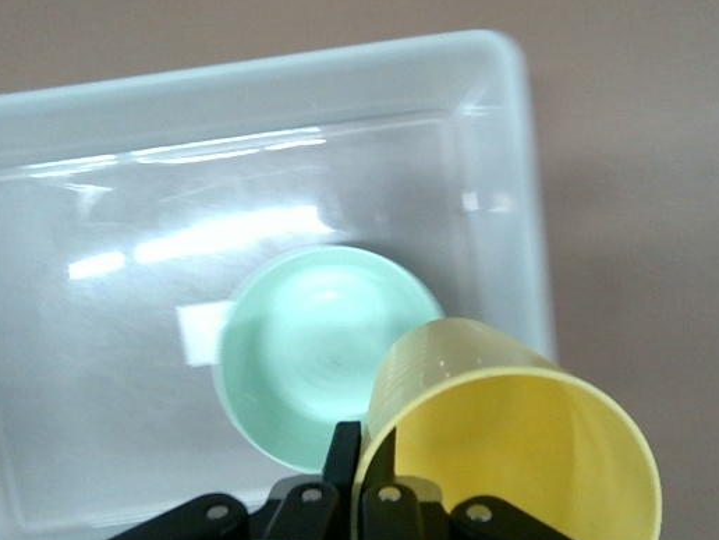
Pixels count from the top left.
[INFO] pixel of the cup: x=519, y=455
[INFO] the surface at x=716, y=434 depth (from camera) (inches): 13
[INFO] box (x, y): x=505, y=113
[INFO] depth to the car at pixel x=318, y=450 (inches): car not visible
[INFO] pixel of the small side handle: no small side handle visible
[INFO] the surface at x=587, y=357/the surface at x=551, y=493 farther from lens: surface at x=587, y=357
